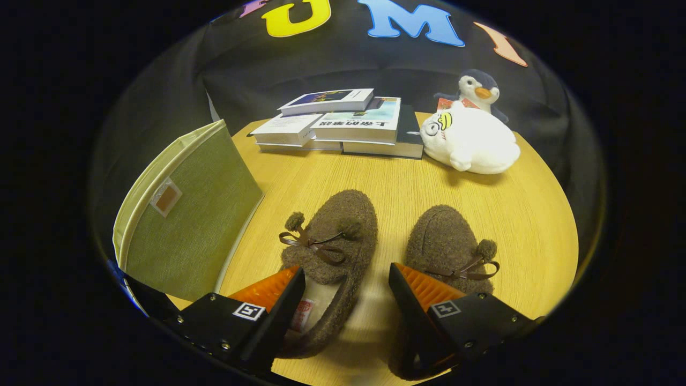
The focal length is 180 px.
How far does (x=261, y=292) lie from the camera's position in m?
0.09

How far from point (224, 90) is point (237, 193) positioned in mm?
838

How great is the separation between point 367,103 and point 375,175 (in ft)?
0.79

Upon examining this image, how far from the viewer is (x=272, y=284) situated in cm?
10.3

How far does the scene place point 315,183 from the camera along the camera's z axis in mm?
304

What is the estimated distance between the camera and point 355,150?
13.13 inches

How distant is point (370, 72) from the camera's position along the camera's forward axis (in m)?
0.47

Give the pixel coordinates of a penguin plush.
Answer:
[479, 89]

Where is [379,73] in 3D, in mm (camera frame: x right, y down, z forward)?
(113, -520, 467)

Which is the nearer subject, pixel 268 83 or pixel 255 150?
pixel 255 150

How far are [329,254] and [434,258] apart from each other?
0.09 meters

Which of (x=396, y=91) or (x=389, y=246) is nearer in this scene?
(x=389, y=246)

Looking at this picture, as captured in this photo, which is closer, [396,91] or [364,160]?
[364,160]

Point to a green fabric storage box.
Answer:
(187, 214)

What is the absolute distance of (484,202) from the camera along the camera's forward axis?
221 millimetres

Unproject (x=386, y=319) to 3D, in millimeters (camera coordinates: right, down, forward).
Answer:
(41, 148, 144)

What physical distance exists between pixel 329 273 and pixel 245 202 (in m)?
0.21

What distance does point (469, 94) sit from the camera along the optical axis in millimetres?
239

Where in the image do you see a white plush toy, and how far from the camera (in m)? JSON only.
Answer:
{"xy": [471, 142], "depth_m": 0.216}

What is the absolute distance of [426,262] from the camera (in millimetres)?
129
